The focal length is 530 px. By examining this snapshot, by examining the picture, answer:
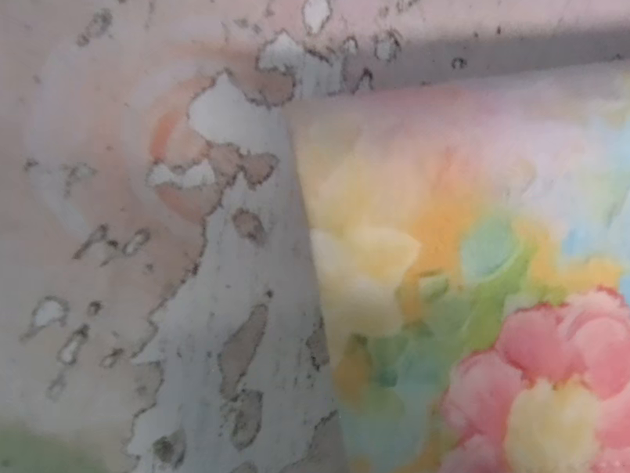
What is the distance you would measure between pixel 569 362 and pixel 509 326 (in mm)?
13

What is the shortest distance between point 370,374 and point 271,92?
0.051 m

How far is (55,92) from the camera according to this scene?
4.22 inches

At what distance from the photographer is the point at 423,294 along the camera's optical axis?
0.291 ft

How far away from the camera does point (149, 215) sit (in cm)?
10.6

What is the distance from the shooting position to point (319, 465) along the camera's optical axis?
102 mm

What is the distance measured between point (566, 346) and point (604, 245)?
1.8cm

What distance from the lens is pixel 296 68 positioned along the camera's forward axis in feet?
0.353

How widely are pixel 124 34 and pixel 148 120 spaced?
0.013 meters

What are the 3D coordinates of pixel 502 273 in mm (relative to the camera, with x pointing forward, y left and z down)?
(87, -32, 6)

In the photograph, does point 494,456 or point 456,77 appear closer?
point 494,456

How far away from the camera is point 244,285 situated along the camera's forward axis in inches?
4.13

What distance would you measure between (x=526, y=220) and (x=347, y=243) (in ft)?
0.101

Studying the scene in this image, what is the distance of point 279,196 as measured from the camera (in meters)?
0.106

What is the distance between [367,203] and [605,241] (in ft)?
0.139

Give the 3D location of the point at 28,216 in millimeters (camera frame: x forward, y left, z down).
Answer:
(106, 45, -2)

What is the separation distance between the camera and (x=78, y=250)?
4.15 inches

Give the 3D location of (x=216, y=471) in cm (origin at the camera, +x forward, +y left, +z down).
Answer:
(10.2, 1.8, 4.2)

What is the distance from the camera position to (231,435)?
10.3 cm
